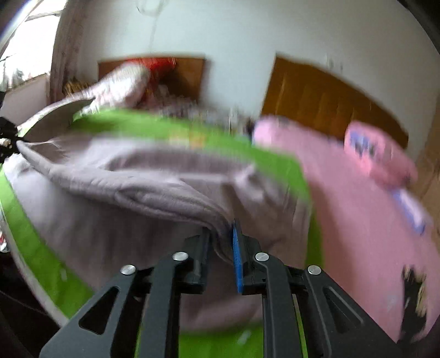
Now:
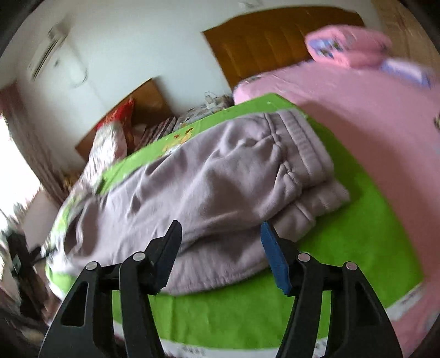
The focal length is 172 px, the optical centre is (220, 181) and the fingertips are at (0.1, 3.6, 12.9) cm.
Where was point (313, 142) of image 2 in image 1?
[303, 239]
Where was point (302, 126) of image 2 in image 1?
[304, 221]
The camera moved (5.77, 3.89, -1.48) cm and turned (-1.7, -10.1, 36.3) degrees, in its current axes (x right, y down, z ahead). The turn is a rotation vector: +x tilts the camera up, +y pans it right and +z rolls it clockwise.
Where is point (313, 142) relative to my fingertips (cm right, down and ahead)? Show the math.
Same point in image 1: (303, 239)
Lens distortion: too large to triangulate
Depth by eye ≈ 18.8 cm
Right of the camera ≈ 11.7 cm
Down from the camera ≈ -4.9 cm
Offset = (right, down, depth) - fingertips = (11.7, -4.9, 18.8) - (0.1, 3.6, 12.9) = (11.6, -8.5, 5.9) cm
Between the fingers? no
